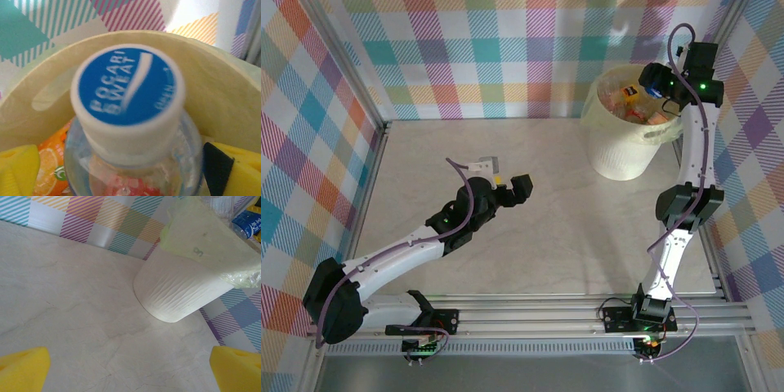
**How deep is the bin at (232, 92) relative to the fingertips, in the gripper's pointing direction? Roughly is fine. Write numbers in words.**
two inches

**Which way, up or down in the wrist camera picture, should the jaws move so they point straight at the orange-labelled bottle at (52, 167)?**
down

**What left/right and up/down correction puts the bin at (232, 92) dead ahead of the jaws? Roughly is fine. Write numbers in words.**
three inches to the right, zero inches up

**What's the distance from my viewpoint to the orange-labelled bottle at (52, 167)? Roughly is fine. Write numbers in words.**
seven inches

